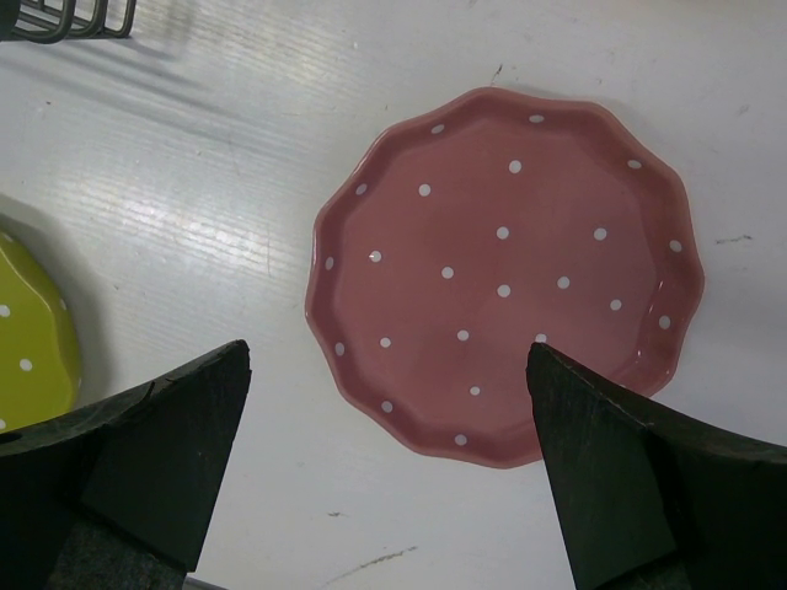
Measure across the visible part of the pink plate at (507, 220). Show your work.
Real size ≈ 19.5 cm
Opposite edges: (325, 356), (684, 192)
Size in the image = sqrt((684 - 325)^2 + (356 - 192)^2) = 395 px
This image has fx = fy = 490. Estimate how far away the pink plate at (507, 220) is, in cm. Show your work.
Depth = focal length * real size / size in the image = 490 * 19.5 / 395 = 24.2 cm
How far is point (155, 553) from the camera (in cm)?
9.4
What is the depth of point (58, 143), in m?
0.257
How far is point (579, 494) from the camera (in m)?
0.105
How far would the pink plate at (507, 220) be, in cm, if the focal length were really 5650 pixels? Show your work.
Depth = focal length * real size / size in the image = 5650 * 19.5 / 395 = 278.9 cm
